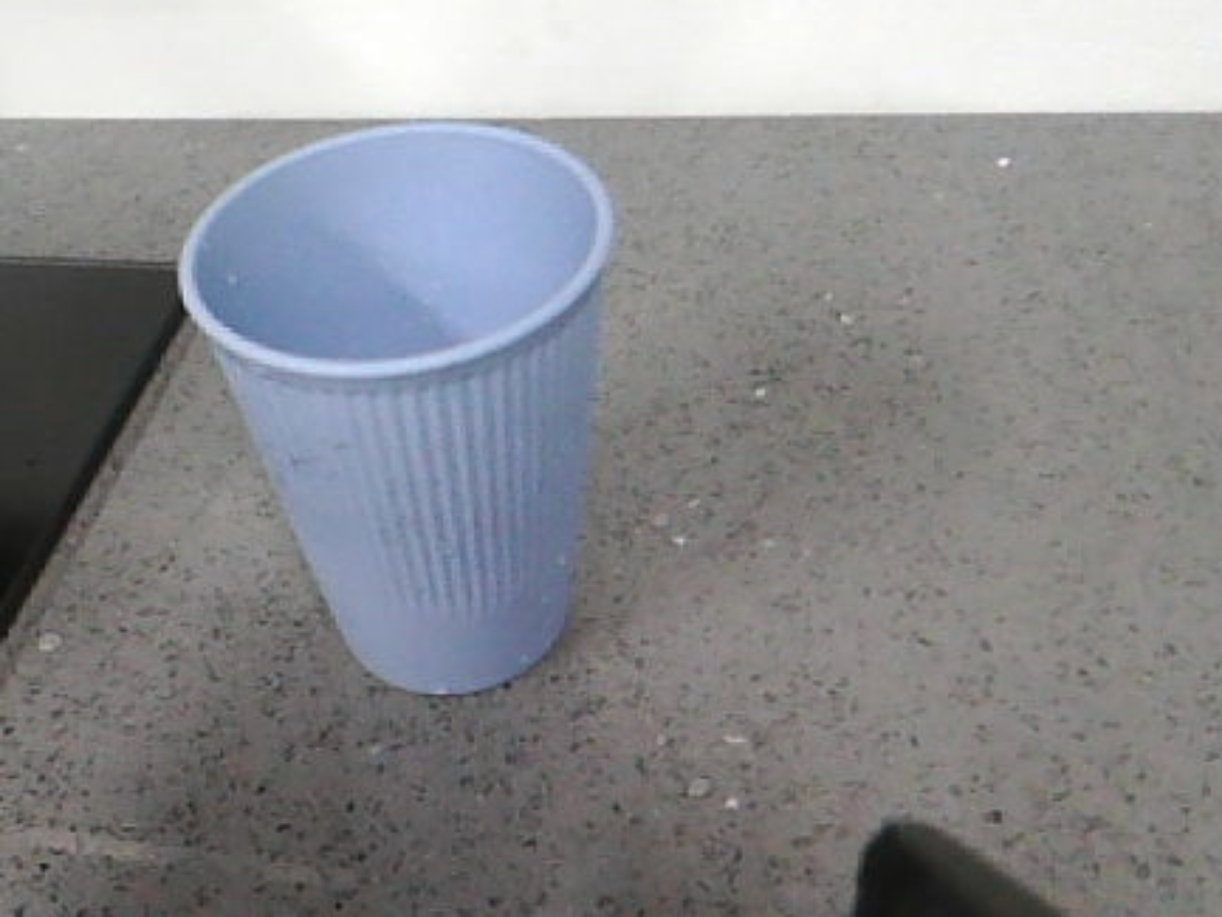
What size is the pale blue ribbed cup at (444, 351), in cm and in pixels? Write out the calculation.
Physical size ≈ 11.3 cm
Opposite edges: (342, 136), (567, 610)
Apparent size = √((567 - 342)² + (610 - 136)²) = 525 px
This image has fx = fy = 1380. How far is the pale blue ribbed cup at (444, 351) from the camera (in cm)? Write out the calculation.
Depth = focal length × physical size / apparent size = 1380 × 11.3 / 525 = 29.7 cm
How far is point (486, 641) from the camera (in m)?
0.297
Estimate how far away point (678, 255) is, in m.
0.427
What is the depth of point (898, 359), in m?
0.381
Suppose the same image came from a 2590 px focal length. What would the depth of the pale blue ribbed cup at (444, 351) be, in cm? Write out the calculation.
Depth = focal length × physical size / apparent size = 2590 × 11.3 / 525 = 55.7 cm
